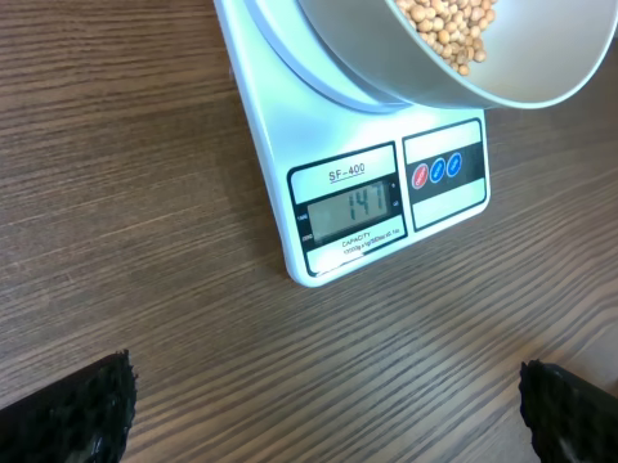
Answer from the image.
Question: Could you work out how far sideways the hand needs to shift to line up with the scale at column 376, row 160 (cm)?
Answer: right 2.0

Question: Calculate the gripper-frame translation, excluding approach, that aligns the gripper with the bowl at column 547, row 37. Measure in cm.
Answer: right 10.2, up 6.9

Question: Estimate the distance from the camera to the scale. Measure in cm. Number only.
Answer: 21.9

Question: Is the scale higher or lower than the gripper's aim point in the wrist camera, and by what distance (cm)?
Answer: up 1.0

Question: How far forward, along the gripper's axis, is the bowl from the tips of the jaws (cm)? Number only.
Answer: 15.2

